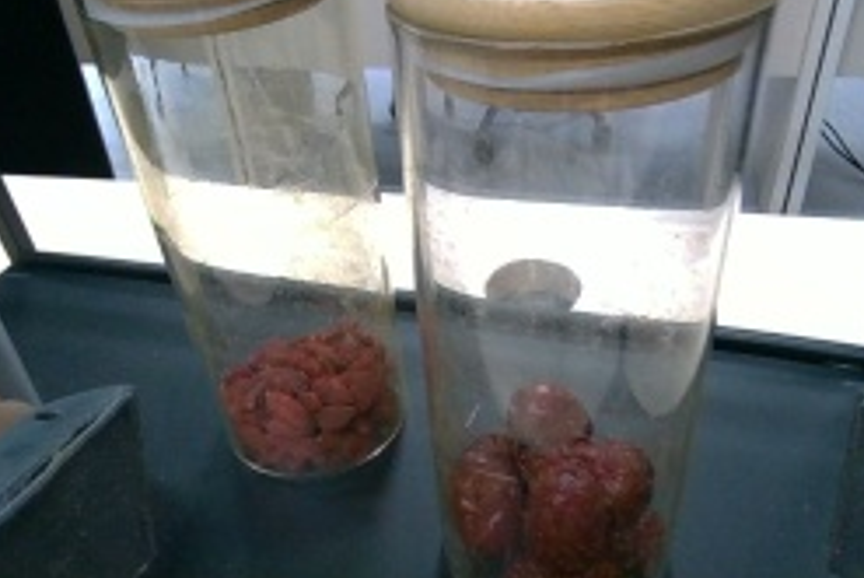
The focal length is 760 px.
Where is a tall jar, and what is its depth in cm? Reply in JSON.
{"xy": [215, 22], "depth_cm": 16.2}
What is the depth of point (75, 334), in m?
0.327
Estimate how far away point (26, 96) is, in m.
1.359
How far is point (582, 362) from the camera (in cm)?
14.8
